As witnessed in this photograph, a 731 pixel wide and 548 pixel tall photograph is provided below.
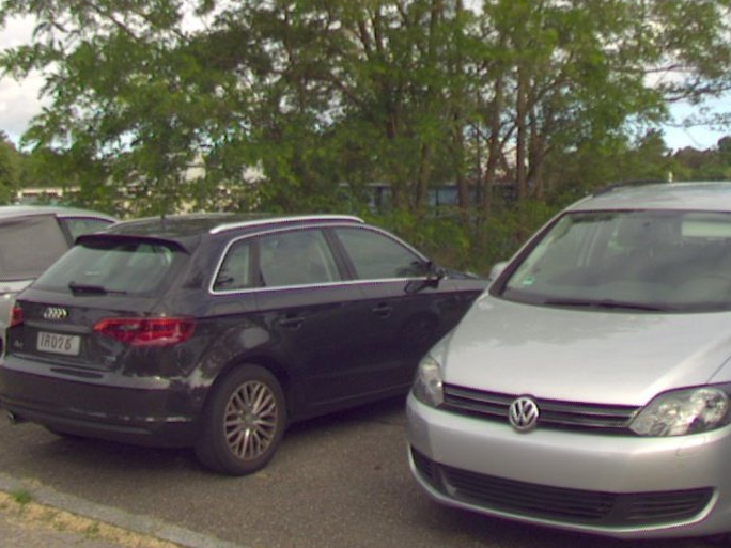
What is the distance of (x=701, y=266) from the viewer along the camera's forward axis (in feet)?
24.5

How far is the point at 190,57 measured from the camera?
1221cm

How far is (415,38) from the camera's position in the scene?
46.2 feet

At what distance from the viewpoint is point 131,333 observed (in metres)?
5.77

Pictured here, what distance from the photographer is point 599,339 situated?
4.93 meters

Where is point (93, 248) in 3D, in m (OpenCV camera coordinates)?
(-1.67, -0.16, 6.52)

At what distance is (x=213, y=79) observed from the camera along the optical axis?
11.9 meters

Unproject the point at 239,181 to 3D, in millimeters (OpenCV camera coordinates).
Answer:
(-1308, -947, 11032)

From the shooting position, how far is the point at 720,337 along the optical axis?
15.8 feet

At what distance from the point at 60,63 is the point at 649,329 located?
25.8 feet

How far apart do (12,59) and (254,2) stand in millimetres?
2983

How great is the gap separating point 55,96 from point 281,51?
514 centimetres

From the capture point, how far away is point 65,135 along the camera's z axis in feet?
35.0

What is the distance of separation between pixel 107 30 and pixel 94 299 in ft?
23.3

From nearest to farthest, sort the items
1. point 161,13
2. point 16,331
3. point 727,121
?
point 16,331 < point 161,13 < point 727,121

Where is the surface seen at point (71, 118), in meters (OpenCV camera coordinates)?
(-2.94, -1.51, 10.50)

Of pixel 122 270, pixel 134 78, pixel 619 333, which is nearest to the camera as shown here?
pixel 619 333

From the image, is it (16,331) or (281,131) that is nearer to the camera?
(16,331)

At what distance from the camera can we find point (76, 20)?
12.4m

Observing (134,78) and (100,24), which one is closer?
(134,78)

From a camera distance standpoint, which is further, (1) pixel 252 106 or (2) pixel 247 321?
(1) pixel 252 106

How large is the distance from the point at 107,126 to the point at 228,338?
6008 millimetres

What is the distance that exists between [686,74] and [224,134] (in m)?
7.65
